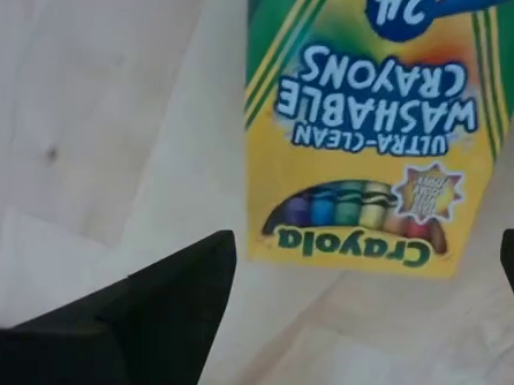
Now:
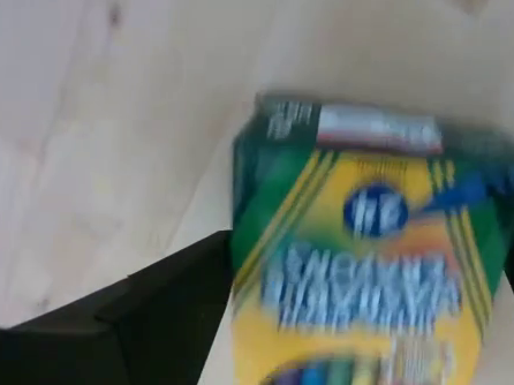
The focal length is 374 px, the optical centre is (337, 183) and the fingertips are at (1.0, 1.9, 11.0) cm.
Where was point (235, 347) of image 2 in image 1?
[248, 169]
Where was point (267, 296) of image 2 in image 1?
[281, 112]
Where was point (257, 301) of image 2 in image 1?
[270, 117]
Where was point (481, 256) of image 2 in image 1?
[502, 70]
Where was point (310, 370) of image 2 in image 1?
[320, 201]
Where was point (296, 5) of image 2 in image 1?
out of view
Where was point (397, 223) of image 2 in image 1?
[421, 24]
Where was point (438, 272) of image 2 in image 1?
[457, 89]
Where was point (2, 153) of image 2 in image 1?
out of view
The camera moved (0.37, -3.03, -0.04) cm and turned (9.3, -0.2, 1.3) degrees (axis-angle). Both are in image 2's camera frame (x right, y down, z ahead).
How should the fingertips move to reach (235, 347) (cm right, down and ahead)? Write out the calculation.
Same point in image 1: (248, 169)
Lens distortion: small
Corrected for the turn = (248, 169) rotated by (-9.3, 0.2, -1.3) degrees = (249, 232)
Parallax in y = 232 − 347 = -115 px
Pixels from centre = 232 − 183 = 49 px
Depth = (focal length × move down − pixels from centre × move ahead) ÷ parallax = (374 × (-3.03) − 49 × (-0.04)) ÷ (-115) = (-1133.22 − (-1.96)) ÷ (-115) = -1131.26 ÷ (-115) = 9.8 cm
Right of the camera = (x − centre x) × depth ÷ focal length = (235 − 337) × 9.8 ÷ 374 = -2.7 cm
Down from the camera = (y − centre y) × depth ÷ focal length = (347 − 183) × 9.8 ÷ 374 = 4.3 cm
Offset = (right, down, depth) − fingertips = (-2.7, 4.3, 9.8) − (1.0, 1.9, 11.0) = (-3.7, 2.4, -1.2) cm
Between the fingers? no
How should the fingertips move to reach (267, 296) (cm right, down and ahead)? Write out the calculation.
Same point in image 1: (281, 112)
Lens distortion: small
Corrected for the turn = (281, 112) rotated by (-9.3, 0.2, -1.3) degrees = (282, 175)
Parallax in y = 175 − 296 = -121 px
Pixels from centre = 175 − 183 = -8 px
Depth = (focal length × move down − pixels from centre × move ahead) ÷ parallax = (374 × (-3.03) − (-8) × (-0.04)) ÷ (-121) = (-1133.22 − 0.32) ÷ (-121) = -1133.54 ÷ (-121) = 9.4 cm
Right of the camera = (x − centre x) × depth ÷ focal length = (267 − 337) × 9.4 ÷ 374 = -1.8 cm
Down from the camera = (y − centre y) × depth ÷ focal length = (296 − 183) × 9.4 ÷ 374 = 2.8 cm
Offset = (right, down, depth) − fingertips = (-1.8, 2.8, 9.4) − (1.0, 1.9, 11.0) = (-2.8, 0.9, -1.6) cm
Between the fingers? maybe
